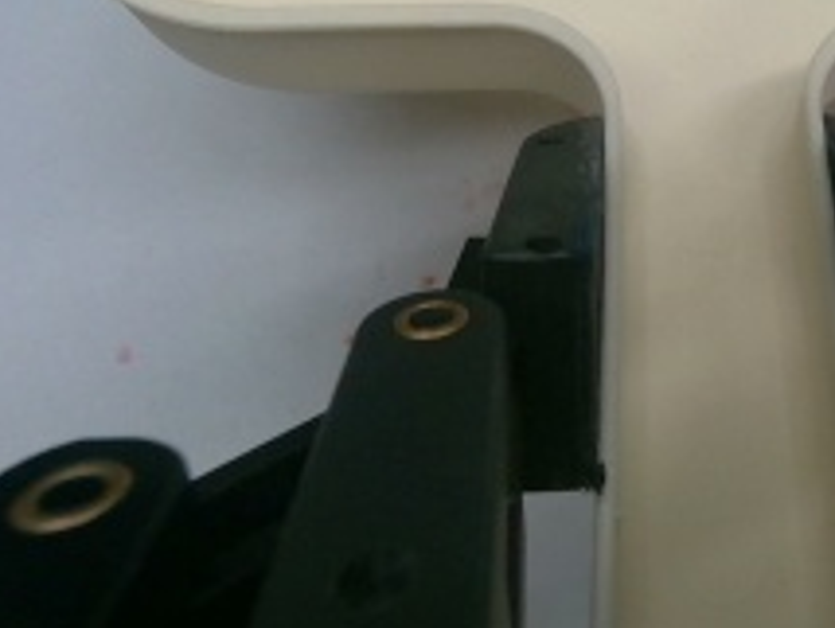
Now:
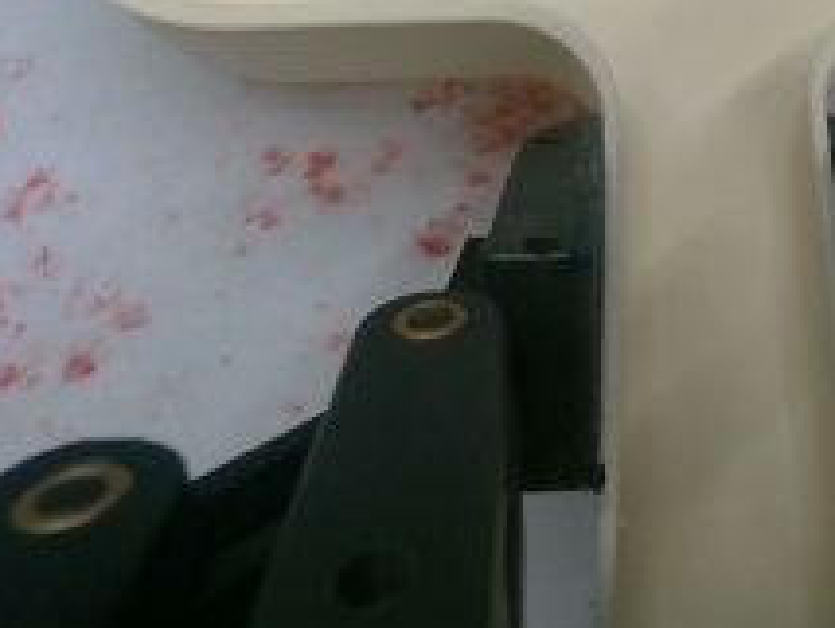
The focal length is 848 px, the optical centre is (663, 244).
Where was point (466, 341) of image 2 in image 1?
on the gripper
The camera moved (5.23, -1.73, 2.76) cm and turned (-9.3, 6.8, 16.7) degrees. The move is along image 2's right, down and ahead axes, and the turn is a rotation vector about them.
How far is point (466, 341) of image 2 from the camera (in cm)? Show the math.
Same point in image 1: it moves with the camera, so can't triangulate
Estimated depth ≈ 7.0 cm
